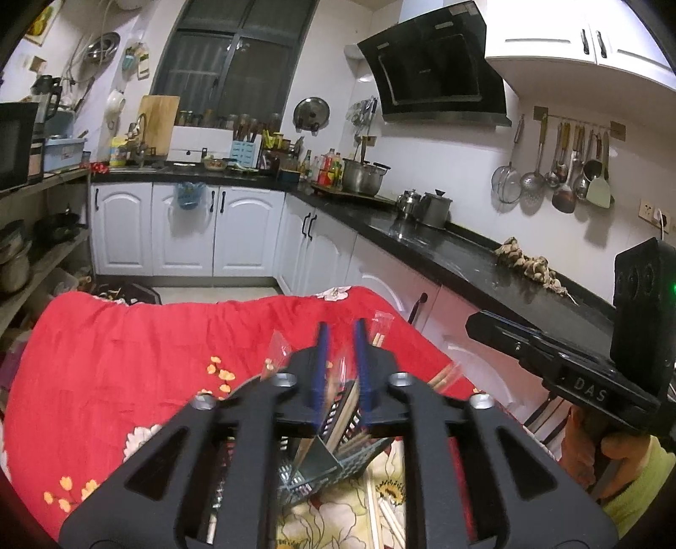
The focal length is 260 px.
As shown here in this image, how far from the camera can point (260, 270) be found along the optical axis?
1684 mm

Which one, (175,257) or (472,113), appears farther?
(175,257)

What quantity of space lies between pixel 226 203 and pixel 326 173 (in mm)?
712

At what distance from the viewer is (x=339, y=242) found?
99.3 cm

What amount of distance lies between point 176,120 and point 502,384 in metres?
2.30

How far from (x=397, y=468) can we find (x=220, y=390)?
0.26 metres

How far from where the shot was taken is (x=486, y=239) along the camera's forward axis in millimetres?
991

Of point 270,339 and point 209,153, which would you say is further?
point 209,153

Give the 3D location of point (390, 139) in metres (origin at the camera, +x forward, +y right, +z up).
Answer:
(1.542, 0.344, 0.855)

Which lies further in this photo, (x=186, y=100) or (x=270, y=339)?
(x=186, y=100)

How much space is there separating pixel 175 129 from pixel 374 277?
5.953ft

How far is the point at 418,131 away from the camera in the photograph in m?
1.32

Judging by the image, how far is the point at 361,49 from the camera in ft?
3.85

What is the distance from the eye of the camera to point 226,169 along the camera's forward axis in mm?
1609

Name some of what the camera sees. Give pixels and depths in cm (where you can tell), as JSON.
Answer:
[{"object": "black kitchen counter", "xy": [444, 249]}, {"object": "red floral cloth", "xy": [127, 338], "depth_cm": 32.0}, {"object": "perforated metal utensil holder", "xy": [328, 456], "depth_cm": 17.9}]

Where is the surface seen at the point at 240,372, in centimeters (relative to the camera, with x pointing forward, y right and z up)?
(34.9, -14.6, -15.5)

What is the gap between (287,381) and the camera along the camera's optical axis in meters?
0.07

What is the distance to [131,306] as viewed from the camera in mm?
399
